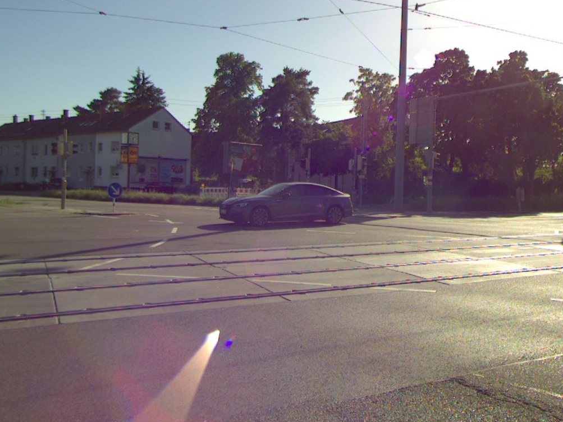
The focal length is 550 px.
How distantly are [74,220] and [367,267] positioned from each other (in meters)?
11.5

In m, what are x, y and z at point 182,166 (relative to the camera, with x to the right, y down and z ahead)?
(-11.81, -5.21, 68.61)

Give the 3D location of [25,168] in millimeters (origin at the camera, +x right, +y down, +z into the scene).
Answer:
(-34601, -5783, 79367)

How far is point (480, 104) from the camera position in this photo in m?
38.5

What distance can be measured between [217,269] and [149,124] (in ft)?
192

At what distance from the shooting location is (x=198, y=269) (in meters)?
8.92

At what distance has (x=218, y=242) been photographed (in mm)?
12403

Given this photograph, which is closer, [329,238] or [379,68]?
[329,238]

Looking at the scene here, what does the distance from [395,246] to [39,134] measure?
242 feet

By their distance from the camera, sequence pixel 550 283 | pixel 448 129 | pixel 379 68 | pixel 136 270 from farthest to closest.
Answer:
pixel 379 68 > pixel 448 129 > pixel 136 270 > pixel 550 283

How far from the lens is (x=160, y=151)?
6632 centimetres

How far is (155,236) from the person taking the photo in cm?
1344

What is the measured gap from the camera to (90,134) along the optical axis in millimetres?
67651

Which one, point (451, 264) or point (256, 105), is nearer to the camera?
point (451, 264)

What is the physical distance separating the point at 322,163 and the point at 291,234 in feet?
95.6

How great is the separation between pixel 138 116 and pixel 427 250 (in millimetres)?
57192

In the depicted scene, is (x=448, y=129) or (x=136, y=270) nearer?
(x=136, y=270)

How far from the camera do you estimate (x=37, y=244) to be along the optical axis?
11.8m

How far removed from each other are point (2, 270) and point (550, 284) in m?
8.10

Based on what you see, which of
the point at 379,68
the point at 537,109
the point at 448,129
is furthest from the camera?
the point at 379,68

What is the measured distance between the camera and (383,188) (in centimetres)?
5177

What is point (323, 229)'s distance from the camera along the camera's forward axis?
15.4 m

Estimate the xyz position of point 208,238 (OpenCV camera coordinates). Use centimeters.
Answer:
(-168, 60, 1332)
